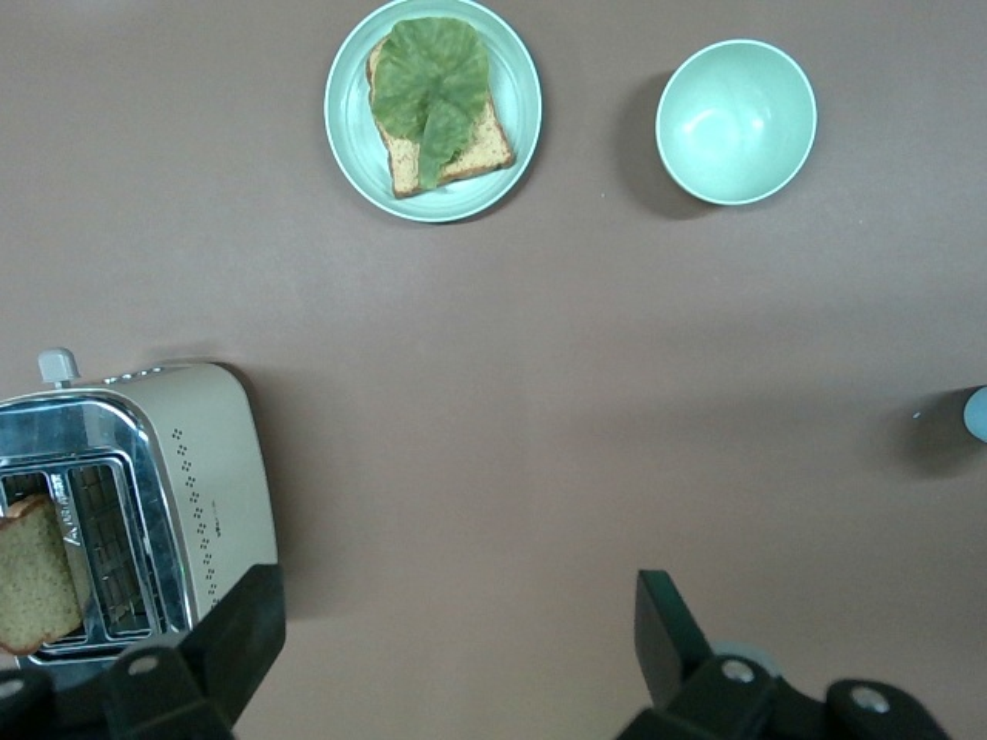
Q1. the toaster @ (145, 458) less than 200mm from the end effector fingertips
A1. No

